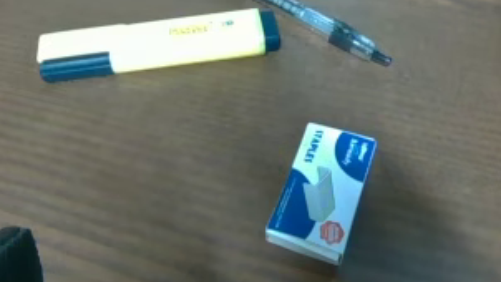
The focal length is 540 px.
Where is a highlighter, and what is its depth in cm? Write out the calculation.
Pixel: (118, 48)
Edge pixels: (37, 59), (277, 29)
Span in pixels = √((277 - 37)² + (59 - 29)²) = 242 px
True span ≈ 11.6 cm
Depth = focal length · true span / span in pixels = 540 · 11.6 / 242 = 25.9 cm
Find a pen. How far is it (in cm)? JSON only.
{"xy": [342, 35], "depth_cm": 27.9}
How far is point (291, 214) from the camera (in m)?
0.21
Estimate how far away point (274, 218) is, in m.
0.21
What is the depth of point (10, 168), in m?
0.23
